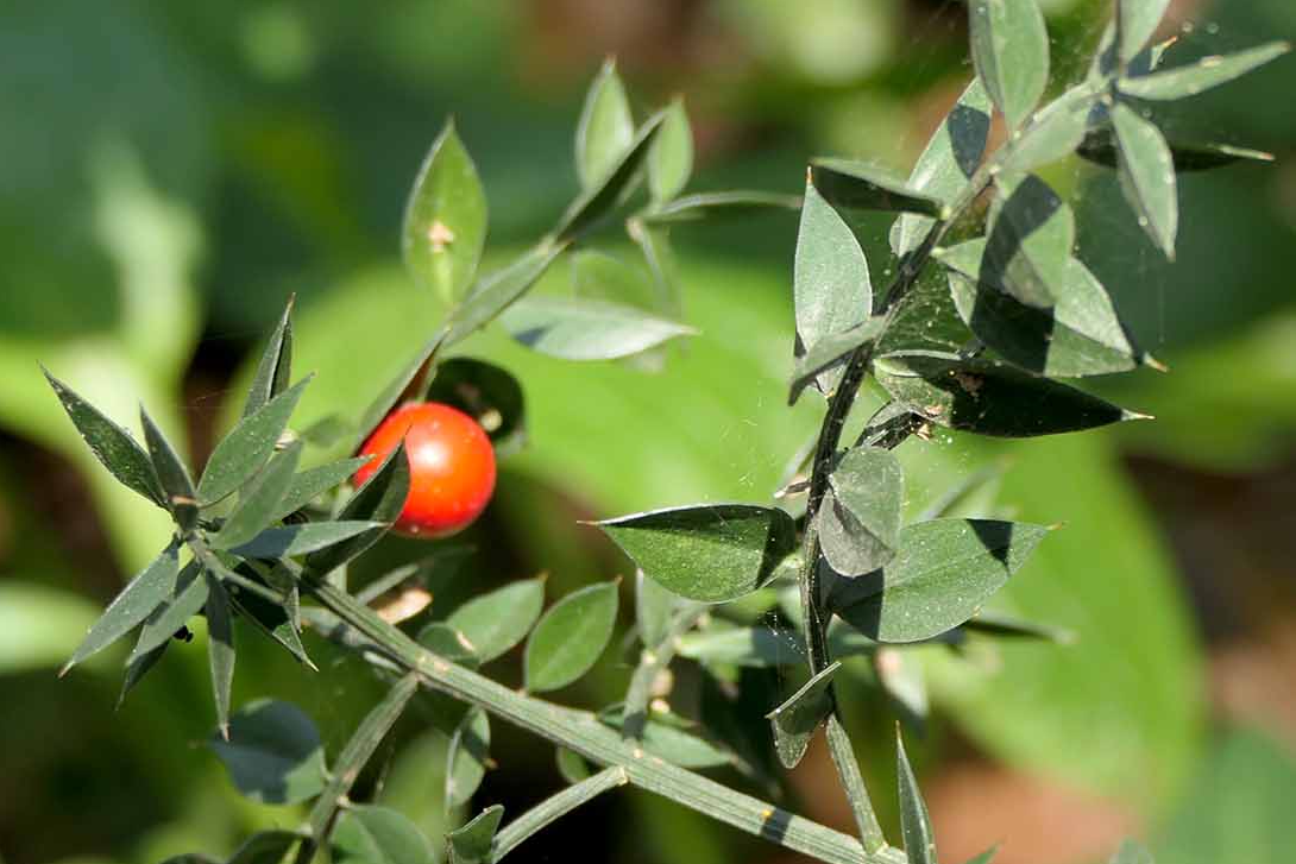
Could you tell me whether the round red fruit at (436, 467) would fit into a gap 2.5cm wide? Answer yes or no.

Yes.

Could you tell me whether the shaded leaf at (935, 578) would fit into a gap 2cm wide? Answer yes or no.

Yes.

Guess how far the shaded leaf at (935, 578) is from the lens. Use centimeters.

22.2cm.

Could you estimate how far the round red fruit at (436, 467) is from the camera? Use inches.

It's about 9.8in away.

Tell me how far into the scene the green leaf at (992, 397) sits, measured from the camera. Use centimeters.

That's 22.0cm.

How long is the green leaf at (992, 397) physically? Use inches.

Around 0.8in, longest side.

